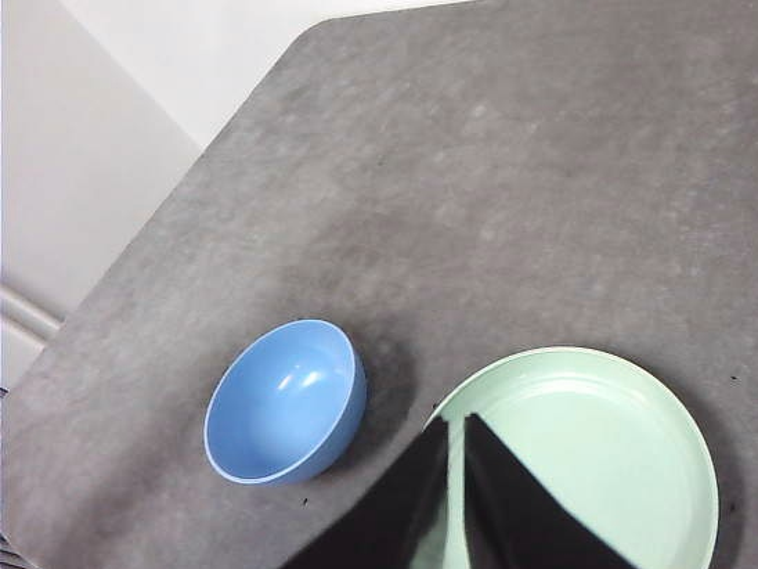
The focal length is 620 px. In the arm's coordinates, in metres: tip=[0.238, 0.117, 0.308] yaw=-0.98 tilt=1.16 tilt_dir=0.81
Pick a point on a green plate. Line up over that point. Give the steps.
Green plate: pixel (595, 454)
Where the gripper would land: below the picture
Offset right in the picture ≈ -0.033 m
Offset up in the picture ≈ 0.132 m
Picture right, in the arm's axes = (cos(yaw), sin(yaw)) = (cos(-0.98), sin(-0.98)) = (0.557, -0.830)
Picture up, in the arm's axes = (-sin(yaw), cos(yaw)) = (0.830, 0.557)
Move = offset right * picture right + offset up * picture up = -0.033 * (0.557, -0.830) + 0.132 * (0.830, 0.557) = (0.091, 0.101) m
Target = tip + move = (0.238, 0.117) + (0.091, 0.101) = (0.329, 0.218) m
Length of the move = sqrt(0.091^2 + 0.101^2) = 0.136 m
Lined up before the move (within 0.02 m)? 0.136 >= 0.02, so no
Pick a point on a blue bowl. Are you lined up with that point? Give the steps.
Blue bowl: pixel (284, 400)
Where the gripper would land: below the picture
Offset right in the picture ≈ -0.282 m
Offset up in the picture ≈ 0.223 m
Picture right, in the arm's axes = (cos(yaw), sin(yaw)) = (cos(-0.98), sin(-0.98)) = (0.557, -0.830)
Picture up, in the arm's axes = (-sin(yaw), cos(yaw)) = (0.830, 0.557)
Move = offset right * picture right + offset up * picture up = -0.282 * (0.557, -0.830) + 0.223 * (0.830, 0.557) = (0.028, 0.358) m
Target = tip + move = (0.238, 0.117) + (0.028, 0.358) = (0.266, 0.475) m
Length of the move = sqrt(0.028^2 + 0.358^2) = 0.359 m
Lined up (within 0.02 m)? 0.359 >= 0.02, so no
